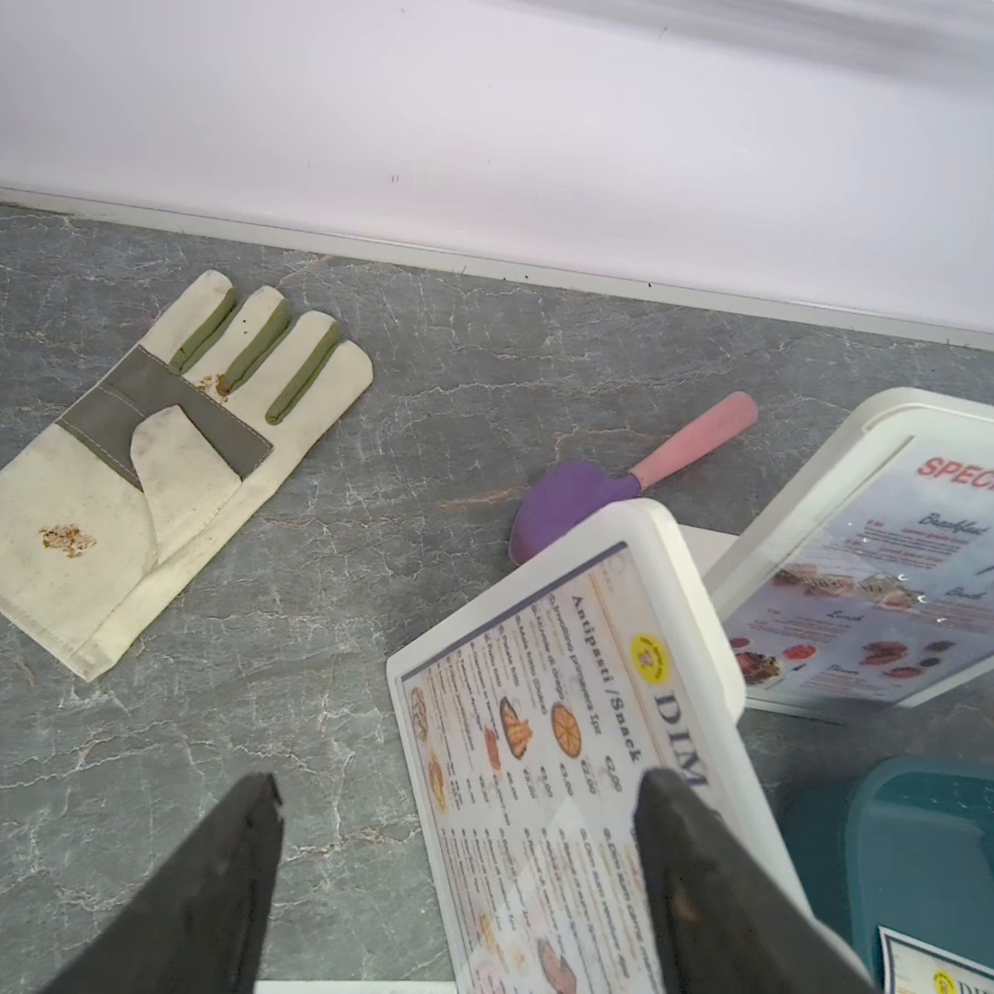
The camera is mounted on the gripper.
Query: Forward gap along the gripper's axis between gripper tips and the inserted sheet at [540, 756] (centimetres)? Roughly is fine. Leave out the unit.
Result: 8
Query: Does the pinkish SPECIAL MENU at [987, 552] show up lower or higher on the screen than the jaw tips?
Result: higher
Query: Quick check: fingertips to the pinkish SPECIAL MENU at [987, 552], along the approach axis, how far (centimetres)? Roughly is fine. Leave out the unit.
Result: 13
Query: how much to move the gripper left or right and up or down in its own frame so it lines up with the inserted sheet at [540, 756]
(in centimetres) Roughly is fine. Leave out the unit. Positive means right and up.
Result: [4, -9]
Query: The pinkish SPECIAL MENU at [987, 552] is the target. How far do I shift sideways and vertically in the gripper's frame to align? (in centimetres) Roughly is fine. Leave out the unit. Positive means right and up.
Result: [22, -4]
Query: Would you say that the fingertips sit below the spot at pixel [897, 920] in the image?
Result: no
